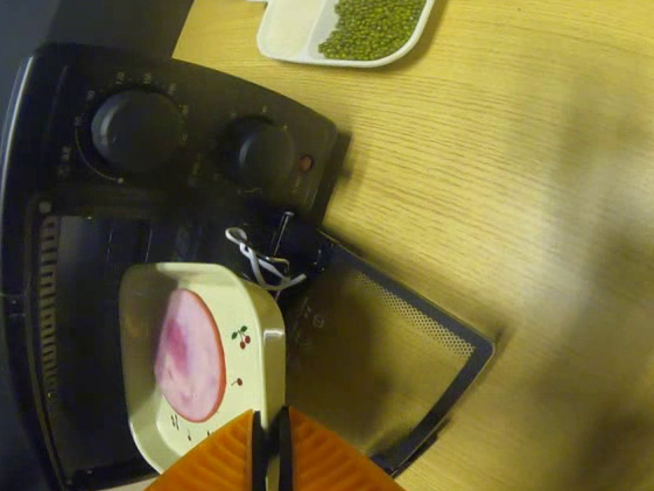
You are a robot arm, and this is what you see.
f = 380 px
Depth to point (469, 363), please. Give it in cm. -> 15.0 cm
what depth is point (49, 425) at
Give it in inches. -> 6.1 in
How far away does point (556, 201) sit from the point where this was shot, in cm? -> 15.9 cm
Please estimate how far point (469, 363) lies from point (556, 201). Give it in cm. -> 9.7 cm
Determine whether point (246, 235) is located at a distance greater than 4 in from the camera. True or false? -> true
